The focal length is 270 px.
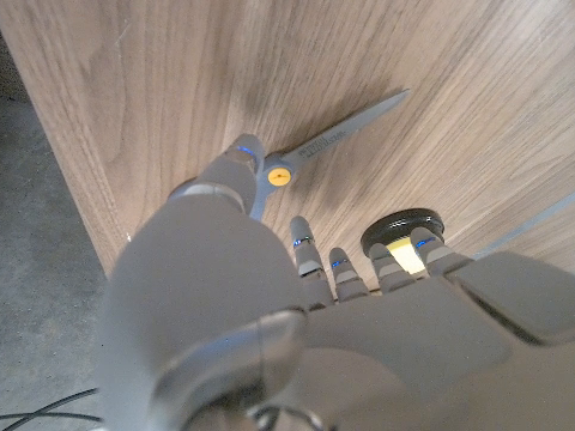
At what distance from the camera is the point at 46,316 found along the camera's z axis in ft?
2.315

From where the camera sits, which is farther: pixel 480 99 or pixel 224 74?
pixel 480 99

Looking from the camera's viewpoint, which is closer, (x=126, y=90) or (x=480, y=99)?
(x=126, y=90)

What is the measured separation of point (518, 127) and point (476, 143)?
0.028m

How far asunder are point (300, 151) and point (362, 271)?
233mm

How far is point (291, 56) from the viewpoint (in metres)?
0.150

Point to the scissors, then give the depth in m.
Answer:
(316, 143), 0.182 m

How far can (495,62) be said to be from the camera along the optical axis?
163 mm

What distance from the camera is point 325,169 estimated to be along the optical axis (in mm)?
216

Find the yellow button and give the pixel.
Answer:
(405, 256)

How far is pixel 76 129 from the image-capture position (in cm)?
17.0

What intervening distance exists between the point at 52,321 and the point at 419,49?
96.3 cm

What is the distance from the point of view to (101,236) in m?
0.257

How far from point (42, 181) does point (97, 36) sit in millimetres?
1043

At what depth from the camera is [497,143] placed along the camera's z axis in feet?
0.699

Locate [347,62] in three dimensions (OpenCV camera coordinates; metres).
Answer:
(0.035, -0.080, 0.155)

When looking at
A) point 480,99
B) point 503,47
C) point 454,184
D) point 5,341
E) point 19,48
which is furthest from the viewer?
point 5,341

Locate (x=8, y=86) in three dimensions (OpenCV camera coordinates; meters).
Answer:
(-0.934, -0.395, 0.912)

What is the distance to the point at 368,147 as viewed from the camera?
20.4 centimetres
